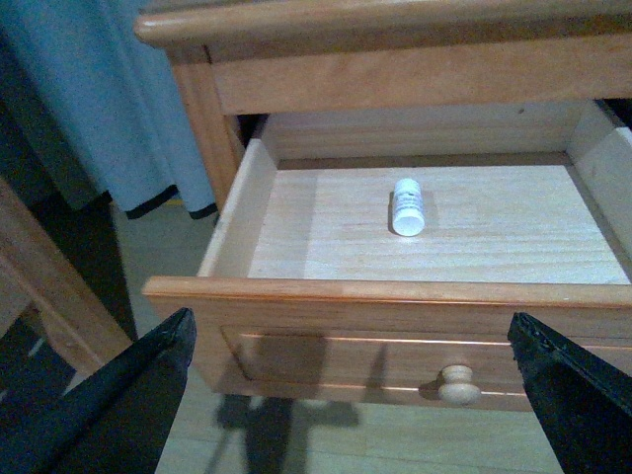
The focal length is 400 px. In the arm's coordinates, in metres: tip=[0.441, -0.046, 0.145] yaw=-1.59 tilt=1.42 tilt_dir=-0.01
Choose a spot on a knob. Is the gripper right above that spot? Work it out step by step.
Knob: at (457, 390)
Going straight down, the gripper lands: below the picture
Gap right in the picture ≈ 0.068 m
Gap up in the picture ≈ 0.064 m
Picture right, in the arm's axes = (cos(yaw), sin(yaw)) = (cos(-1.59), sin(-1.59)) = (-0.019, -1.000)
Picture up, in the arm's axes = (-sin(yaw), cos(yaw)) = (1.000, -0.019)
Move = gap right × picture right + gap up × picture up = 0.068 × (-0.019, -1.000) + 0.064 × (1.000, -0.019) = (0.063, -0.069) m
Target = tip + move = (0.441, -0.046) + (0.063, -0.069) = (0.504, -0.115) m
Distance to move = √(0.063² + (-0.069)²) = 0.093 m
Lined up (within 0.02 m)? 0.093 ≥ 0.02, so no
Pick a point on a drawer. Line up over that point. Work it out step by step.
Drawer: at (317, 303)
Going straight down, the gripper lands: below the picture
Gap right in the picture ≈ -0.014 m
Gap up in the picture ≈ 0.080 m
Picture right, in the arm's axes = (cos(yaw), sin(yaw)) = (cos(-1.59), sin(-1.59)) = (-0.019, -1.000)
Picture up, in the arm's axes = (-sin(yaw), cos(yaw)) = (1.000, -0.019)
Move = gap right × picture right + gap up × picture up = -0.014 × (-0.019, -1.000) + 0.080 × (1.000, -0.019) = (0.080, 0.012) m
Target = tip + move = (0.441, -0.046) + (0.080, 0.012) = (0.521, -0.034) m
Distance to move = √(0.080² + 0.012²) = 0.081 m
Lined up before moving (within 0.02 m)? 0.081 ≥ 0.02, so no
